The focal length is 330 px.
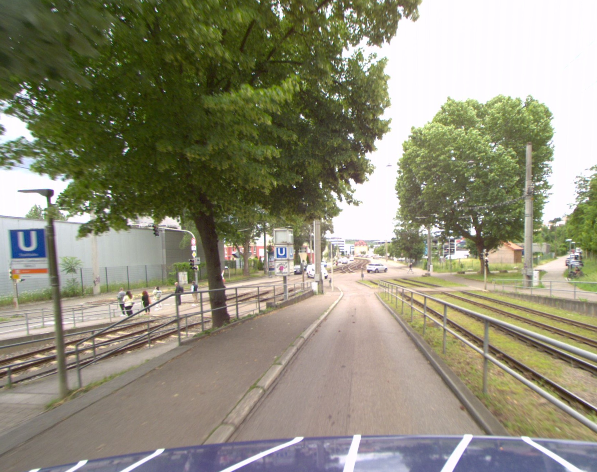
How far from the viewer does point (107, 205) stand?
8351 mm

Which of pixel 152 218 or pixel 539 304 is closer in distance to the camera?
pixel 152 218

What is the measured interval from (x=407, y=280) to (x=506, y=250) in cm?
3586

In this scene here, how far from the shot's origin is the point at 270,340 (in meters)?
7.32

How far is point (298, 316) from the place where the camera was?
1179cm

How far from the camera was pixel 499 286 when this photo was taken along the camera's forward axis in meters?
25.6

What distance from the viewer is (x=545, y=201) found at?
30.9 metres

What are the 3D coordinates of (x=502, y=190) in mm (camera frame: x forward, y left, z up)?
(28359, -19157, 4346)

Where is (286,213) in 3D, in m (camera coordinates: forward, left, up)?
(10.63, 0.25, 0.67)

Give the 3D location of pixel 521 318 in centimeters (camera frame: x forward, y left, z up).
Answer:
(1301, -1009, -365)

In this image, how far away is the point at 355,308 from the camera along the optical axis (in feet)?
48.3

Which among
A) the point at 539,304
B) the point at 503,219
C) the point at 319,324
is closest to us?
the point at 319,324

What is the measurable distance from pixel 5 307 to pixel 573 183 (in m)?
90.9

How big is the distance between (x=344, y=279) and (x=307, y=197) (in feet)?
110

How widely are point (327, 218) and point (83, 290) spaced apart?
103 ft

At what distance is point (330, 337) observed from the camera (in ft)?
26.4

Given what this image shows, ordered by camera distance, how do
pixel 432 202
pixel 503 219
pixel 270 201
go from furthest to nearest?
pixel 432 202, pixel 503 219, pixel 270 201

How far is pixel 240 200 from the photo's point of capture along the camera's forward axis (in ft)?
34.4

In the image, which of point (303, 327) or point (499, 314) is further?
point (499, 314)

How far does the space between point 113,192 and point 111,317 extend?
18321mm

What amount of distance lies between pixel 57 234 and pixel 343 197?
34.8 m

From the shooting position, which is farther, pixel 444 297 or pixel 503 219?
pixel 503 219

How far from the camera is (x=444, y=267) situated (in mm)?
52807
